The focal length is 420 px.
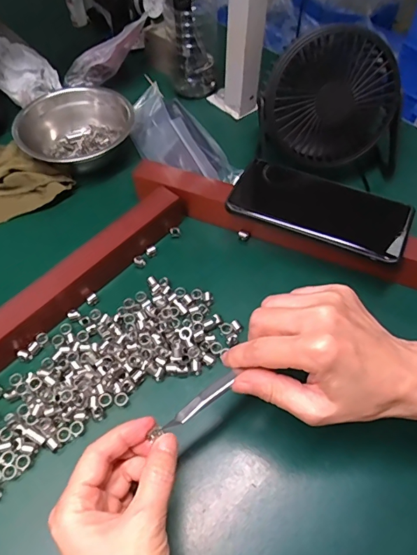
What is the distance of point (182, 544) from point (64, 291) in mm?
221

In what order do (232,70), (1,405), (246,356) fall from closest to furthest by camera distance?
(246,356), (1,405), (232,70)

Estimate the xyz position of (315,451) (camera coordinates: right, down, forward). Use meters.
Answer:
(0.079, 0.130, 0.314)

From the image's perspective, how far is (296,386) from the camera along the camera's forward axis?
0.252 m

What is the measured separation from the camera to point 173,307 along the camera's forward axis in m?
0.373

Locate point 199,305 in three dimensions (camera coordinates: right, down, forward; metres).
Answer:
(-0.008, 0.025, 0.377)

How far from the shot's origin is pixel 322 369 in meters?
0.230

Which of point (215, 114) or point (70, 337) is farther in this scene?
point (215, 114)

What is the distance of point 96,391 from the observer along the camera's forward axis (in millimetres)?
331

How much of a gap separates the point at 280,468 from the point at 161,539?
117mm

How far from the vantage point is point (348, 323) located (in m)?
0.245

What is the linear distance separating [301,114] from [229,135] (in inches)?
4.53

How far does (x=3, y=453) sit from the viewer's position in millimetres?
308

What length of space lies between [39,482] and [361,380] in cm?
23.8

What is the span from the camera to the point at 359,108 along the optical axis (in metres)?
0.409

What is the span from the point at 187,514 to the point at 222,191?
27.3 centimetres

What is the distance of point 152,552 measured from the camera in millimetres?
213

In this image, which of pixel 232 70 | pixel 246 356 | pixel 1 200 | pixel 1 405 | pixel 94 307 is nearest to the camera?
pixel 246 356

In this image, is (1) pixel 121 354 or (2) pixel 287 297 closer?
(2) pixel 287 297

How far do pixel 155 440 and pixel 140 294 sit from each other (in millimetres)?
154

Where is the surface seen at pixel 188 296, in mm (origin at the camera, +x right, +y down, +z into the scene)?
(-18, 17, 380)

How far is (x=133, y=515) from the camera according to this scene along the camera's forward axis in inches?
8.74

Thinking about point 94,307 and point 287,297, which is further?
point 94,307
